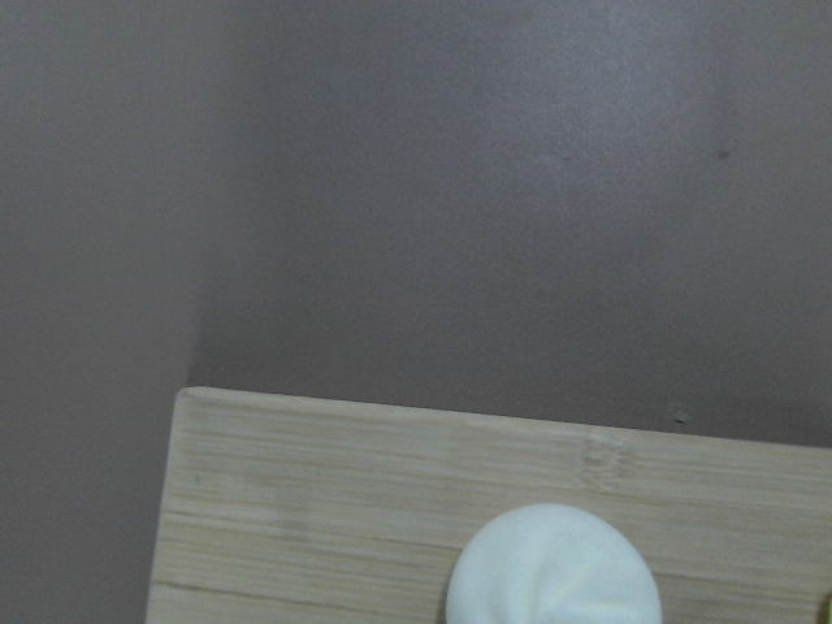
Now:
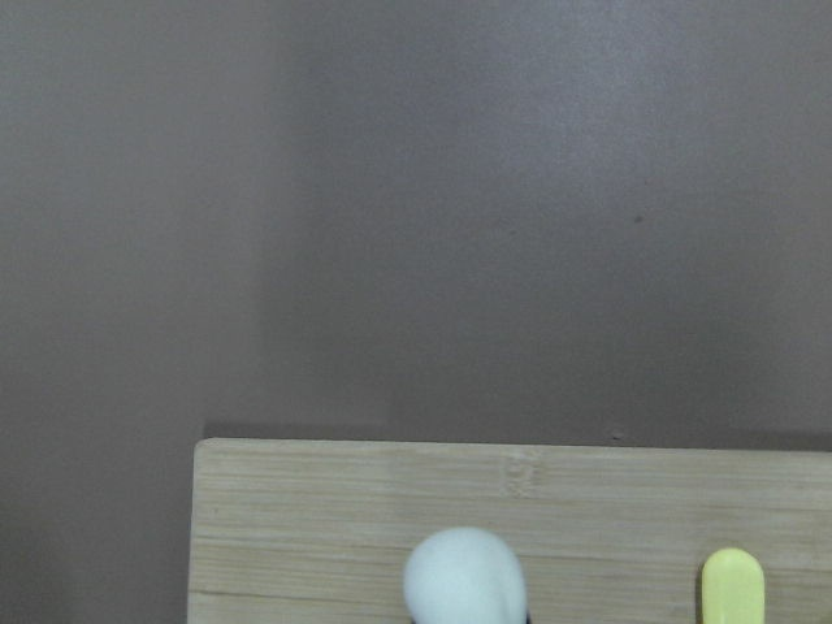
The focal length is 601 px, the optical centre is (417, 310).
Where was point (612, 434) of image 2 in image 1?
[678, 415]
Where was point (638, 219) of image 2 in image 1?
[728, 151]
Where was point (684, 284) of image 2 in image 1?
[779, 235]
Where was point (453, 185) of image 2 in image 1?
[499, 93]
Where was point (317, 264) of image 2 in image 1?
[320, 179]
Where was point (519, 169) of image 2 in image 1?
[583, 80]
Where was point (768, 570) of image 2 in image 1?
out of view
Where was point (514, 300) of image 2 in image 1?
[566, 241]
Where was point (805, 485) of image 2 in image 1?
out of view
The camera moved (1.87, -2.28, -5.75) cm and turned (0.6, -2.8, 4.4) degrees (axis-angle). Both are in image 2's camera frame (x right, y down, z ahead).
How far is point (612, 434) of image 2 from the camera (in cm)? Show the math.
Same point in image 1: (678, 415)
Lens distortion: small
Corrected for the turn = (678, 415) rotated by (-0.6, 2.8, -4.4) degrees = (722, 402)
Parallax in x = 722 - 612 = 110 px
Pixels from centre = 722 - 417 = 305 px
Depth = (focal length * move right - pixels from centre * move ahead) / parallax = (601 * 1.87 - 305 * (-5.75)) / 110 = (1123.87 - (-1753.75)) / 110 = 2877.62 / 110 = 26.2 cm
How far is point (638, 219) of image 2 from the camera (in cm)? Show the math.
Same point in image 1: (728, 151)
Lens distortion: small
Corrected for the turn = (728, 151) rotated by (-0.6, 2.8, -4.4) degrees = (752, 129)
Parallax in x = 752 - 638 = 114 px
Pixels from centre = 752 - 417 = 335 px
Depth = (focal length * move right - pixels from centre * move ahead) / parallax = (601 * 1.87 - 335 * (-5.75)) / 114 = (1123.87 - (-1926.25)) / 114 = 3050.12 / 114 = 26.8 cm
